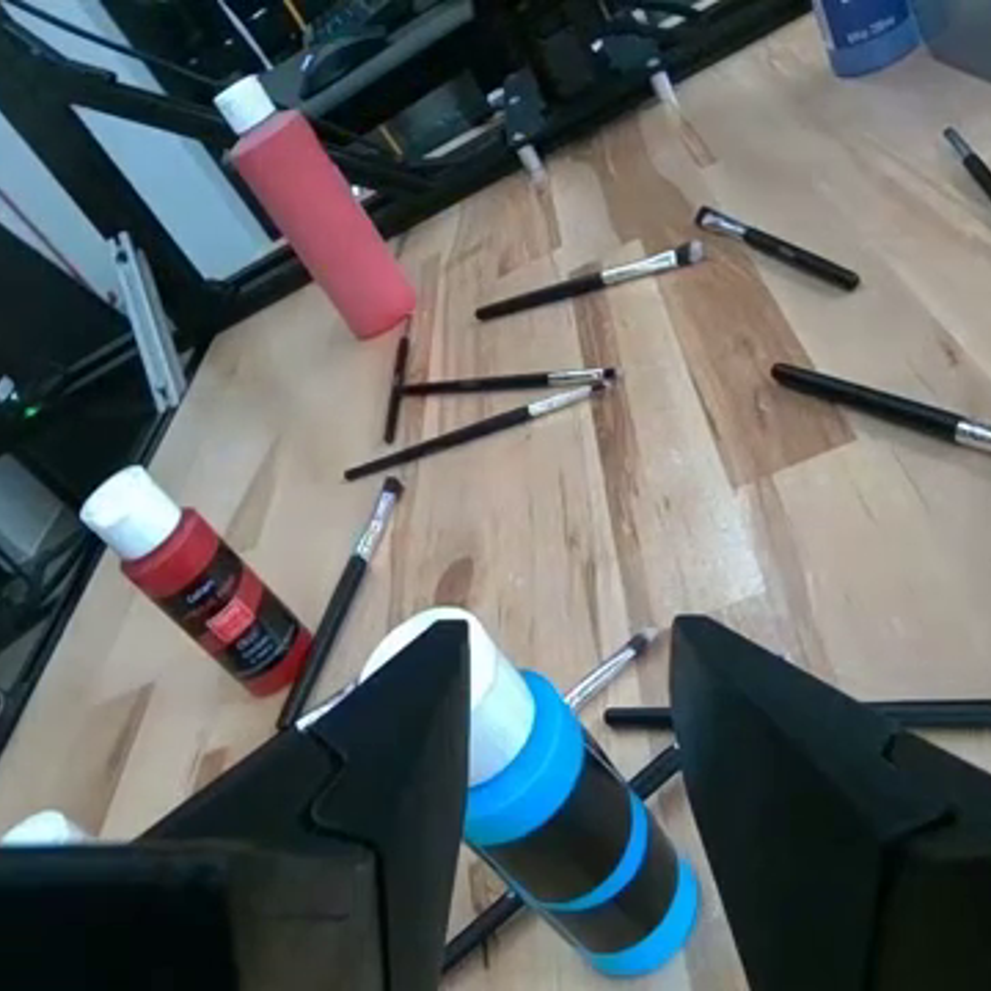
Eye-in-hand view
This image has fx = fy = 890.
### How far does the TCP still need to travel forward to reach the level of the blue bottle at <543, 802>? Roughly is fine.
Roughly 4cm.

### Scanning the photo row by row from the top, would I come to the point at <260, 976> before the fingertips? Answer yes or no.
No.

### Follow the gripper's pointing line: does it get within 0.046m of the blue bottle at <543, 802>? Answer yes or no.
No

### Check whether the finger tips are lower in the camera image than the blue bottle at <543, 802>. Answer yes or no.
No.

